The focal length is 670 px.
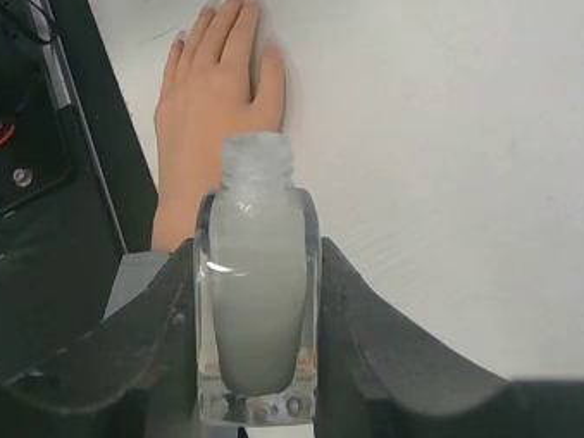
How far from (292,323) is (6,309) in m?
0.37

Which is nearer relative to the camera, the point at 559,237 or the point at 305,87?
the point at 559,237

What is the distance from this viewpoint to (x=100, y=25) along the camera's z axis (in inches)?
20.55

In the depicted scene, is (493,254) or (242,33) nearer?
(493,254)

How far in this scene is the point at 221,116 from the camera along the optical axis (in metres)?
0.42

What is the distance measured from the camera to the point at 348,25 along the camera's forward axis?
1.521 feet

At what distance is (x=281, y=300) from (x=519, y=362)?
0.907ft

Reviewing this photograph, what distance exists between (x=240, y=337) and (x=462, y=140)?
12.73 inches

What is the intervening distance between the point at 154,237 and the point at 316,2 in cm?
21.1

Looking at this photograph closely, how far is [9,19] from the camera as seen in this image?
0.47m

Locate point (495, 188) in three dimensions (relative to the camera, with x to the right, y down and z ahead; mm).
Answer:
(118, -18, 395)

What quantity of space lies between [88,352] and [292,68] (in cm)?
39.5

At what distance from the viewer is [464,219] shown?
0.39 m

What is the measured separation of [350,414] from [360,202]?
34.3 centimetres

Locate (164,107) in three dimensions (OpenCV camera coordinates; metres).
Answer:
(-0.085, -0.074, 0.441)

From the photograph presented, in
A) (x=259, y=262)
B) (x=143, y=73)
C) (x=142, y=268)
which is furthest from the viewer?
(x=143, y=73)

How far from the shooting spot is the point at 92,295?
0.42 meters

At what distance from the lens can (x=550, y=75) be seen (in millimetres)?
414

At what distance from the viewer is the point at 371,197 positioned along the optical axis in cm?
41.2

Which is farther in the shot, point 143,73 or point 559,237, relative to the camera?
point 143,73

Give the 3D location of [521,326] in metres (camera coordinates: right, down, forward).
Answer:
(0.121, 0.057, 0.364)

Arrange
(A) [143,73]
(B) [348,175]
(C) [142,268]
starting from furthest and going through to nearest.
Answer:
(A) [143,73] → (B) [348,175] → (C) [142,268]

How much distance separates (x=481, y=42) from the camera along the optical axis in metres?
0.43
